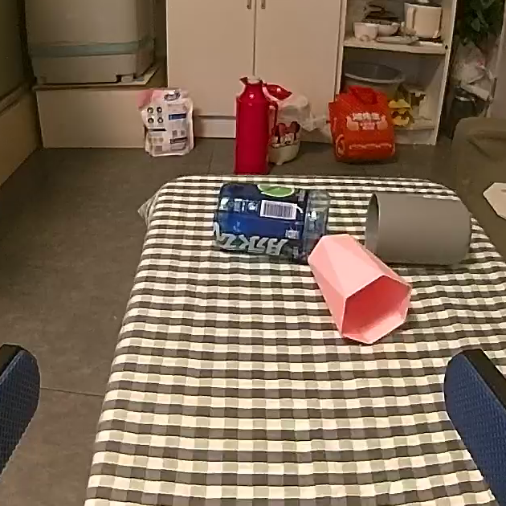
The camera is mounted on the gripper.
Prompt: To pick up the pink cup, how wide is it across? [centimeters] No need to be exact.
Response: 6

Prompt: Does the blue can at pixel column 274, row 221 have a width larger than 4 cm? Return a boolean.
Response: true

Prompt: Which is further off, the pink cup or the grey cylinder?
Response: grey cylinder

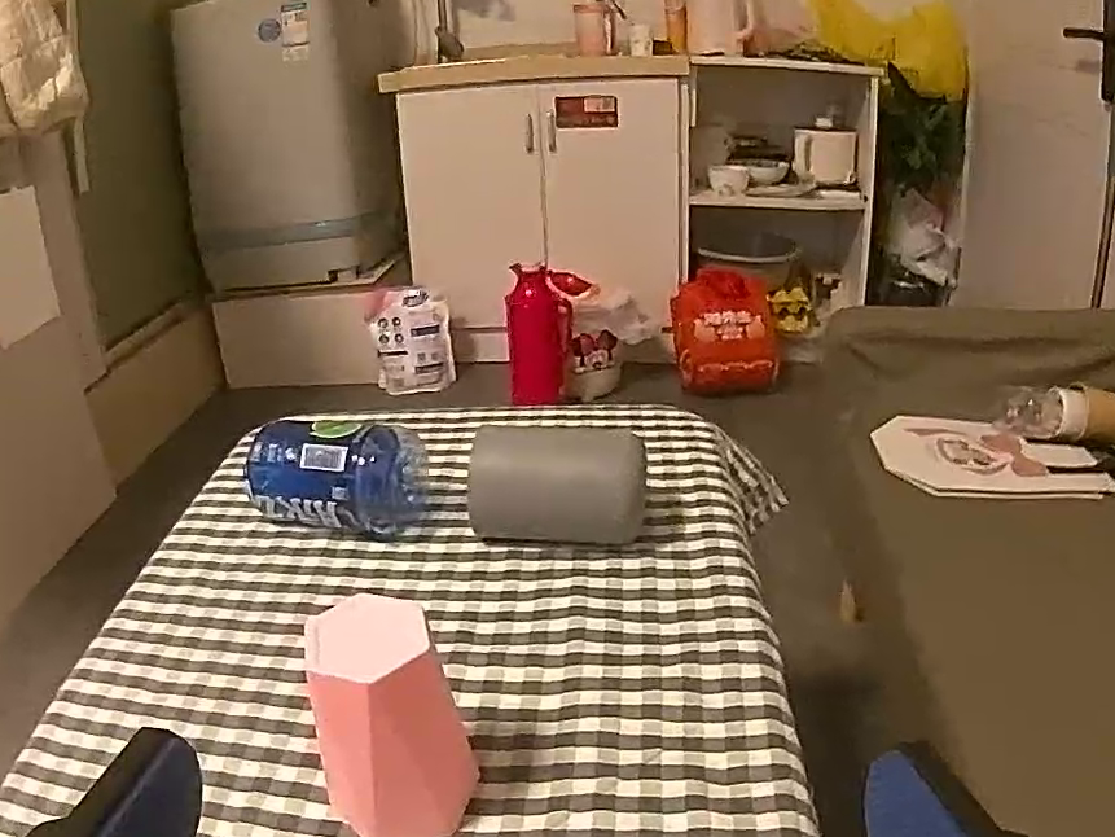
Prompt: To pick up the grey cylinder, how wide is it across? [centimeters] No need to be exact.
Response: 7

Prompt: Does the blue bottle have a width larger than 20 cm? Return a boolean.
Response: false

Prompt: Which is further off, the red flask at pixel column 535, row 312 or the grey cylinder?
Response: red flask

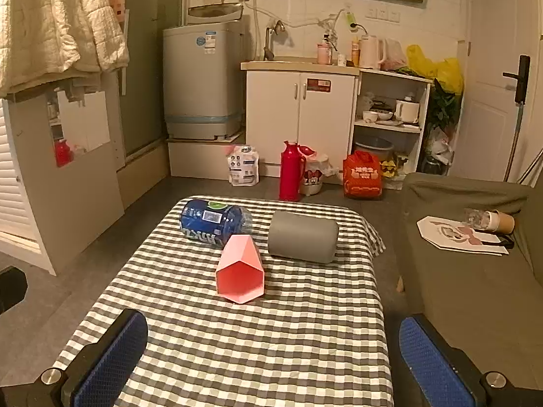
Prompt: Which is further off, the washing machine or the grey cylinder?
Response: washing machine

